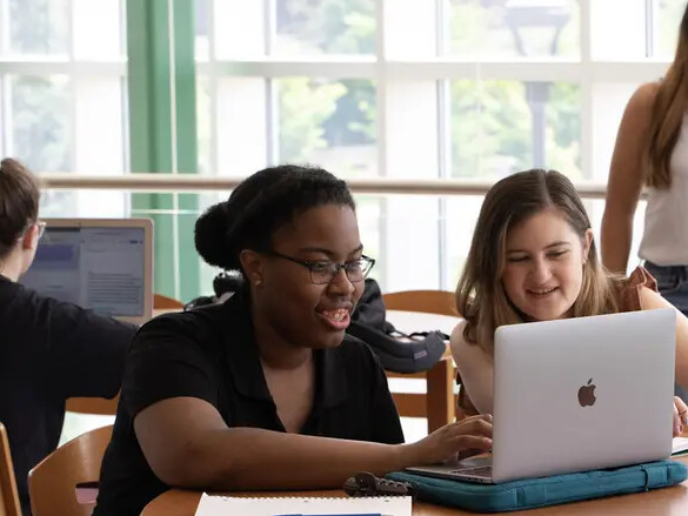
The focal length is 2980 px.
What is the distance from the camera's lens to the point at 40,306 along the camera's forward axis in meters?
5.92

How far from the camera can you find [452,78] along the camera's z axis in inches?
485

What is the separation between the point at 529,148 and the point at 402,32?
0.86m

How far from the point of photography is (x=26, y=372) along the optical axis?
5.86 meters

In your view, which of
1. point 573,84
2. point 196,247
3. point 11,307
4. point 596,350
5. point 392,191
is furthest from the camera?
point 573,84

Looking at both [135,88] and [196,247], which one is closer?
[196,247]

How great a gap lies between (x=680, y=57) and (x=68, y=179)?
2.81m

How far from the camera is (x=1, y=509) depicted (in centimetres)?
538

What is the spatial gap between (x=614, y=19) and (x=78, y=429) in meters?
2.57

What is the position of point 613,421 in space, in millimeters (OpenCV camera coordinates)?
(357, 217, 3941)

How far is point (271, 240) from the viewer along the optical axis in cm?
438

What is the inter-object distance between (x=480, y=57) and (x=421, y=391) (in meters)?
3.93

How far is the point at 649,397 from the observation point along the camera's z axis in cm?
397

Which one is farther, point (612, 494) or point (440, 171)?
point (440, 171)

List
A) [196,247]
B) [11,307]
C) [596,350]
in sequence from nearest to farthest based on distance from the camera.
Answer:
[596,350]
[196,247]
[11,307]

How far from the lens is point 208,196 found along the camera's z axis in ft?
38.2

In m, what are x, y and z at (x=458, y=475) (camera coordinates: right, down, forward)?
(0.15, 0.29, 3.95)

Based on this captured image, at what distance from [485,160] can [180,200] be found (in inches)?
50.8

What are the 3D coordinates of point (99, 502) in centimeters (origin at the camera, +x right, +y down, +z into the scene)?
(-36, 36, 437)

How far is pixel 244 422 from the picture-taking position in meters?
4.33

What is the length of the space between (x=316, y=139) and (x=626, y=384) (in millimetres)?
9603

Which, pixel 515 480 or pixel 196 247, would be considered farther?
pixel 196 247

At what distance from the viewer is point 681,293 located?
6.95m
